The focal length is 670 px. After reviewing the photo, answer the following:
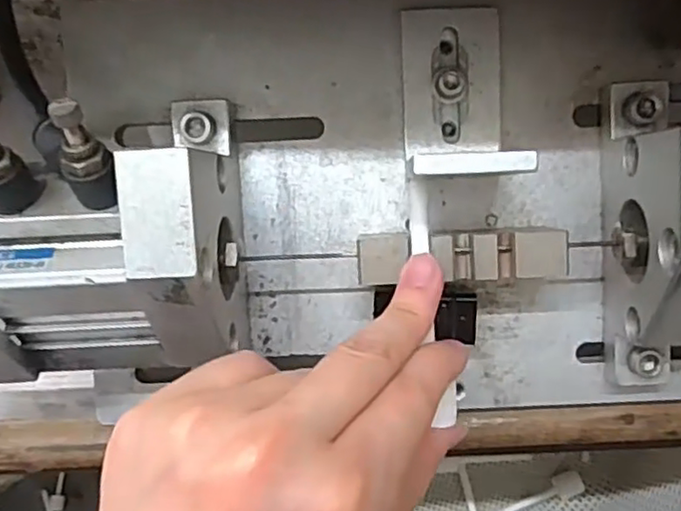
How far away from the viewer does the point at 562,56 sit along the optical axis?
0.244m

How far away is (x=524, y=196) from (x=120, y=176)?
0.469 ft

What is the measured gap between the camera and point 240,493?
0.142m

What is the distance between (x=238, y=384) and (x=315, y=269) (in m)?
0.081

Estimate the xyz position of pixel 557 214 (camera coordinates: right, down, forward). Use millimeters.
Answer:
(82, -15, 248)

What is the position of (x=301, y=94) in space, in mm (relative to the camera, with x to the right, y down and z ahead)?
(-14, -60, 249)

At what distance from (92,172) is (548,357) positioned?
0.174 metres

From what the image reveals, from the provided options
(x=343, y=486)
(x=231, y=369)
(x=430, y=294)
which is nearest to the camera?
(x=343, y=486)

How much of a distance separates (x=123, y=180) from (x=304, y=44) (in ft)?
0.315

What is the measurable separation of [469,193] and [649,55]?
0.083 metres

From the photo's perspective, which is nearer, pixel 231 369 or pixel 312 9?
pixel 231 369

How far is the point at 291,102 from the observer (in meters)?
0.250

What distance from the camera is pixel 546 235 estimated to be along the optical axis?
21.8 centimetres

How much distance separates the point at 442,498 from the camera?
525mm

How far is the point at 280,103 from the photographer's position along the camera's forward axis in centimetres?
25.0

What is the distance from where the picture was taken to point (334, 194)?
0.253 metres

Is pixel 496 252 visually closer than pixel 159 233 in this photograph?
No

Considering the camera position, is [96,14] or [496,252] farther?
[96,14]

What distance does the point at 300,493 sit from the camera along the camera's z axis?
5.55 inches

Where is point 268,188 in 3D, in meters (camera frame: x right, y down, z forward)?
(-0.027, -0.025, 0.253)

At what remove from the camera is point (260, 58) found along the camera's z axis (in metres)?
0.250

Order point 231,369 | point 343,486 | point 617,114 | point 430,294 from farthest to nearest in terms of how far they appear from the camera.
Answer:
1. point 617,114
2. point 430,294
3. point 231,369
4. point 343,486

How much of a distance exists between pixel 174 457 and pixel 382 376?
56 millimetres
